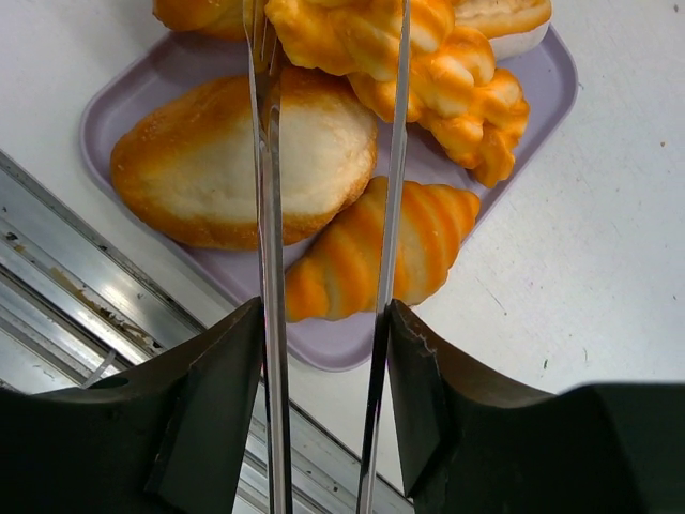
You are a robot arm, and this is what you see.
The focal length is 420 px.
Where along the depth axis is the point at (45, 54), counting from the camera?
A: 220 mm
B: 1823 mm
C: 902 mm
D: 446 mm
A
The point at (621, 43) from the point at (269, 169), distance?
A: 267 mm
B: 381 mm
B
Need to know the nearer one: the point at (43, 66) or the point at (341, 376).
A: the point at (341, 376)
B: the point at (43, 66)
B
